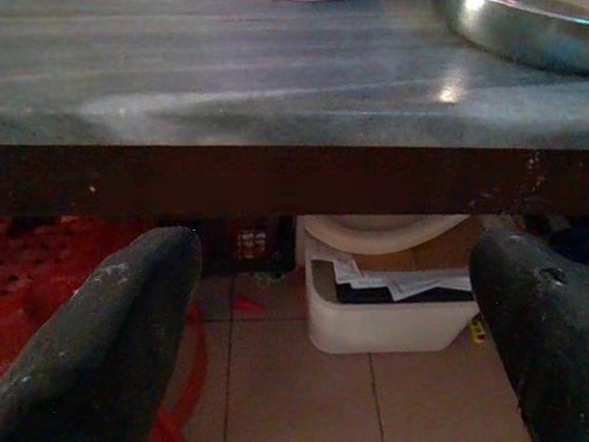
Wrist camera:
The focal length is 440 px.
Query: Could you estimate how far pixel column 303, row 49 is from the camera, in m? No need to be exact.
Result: around 0.22 m
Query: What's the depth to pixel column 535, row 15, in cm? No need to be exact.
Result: around 18 cm
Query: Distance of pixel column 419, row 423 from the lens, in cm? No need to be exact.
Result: around 78 cm
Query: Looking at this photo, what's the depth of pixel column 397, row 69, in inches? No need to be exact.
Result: around 8 in
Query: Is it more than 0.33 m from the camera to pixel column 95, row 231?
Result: yes
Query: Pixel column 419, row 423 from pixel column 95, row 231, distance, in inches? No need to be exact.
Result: around 26 in
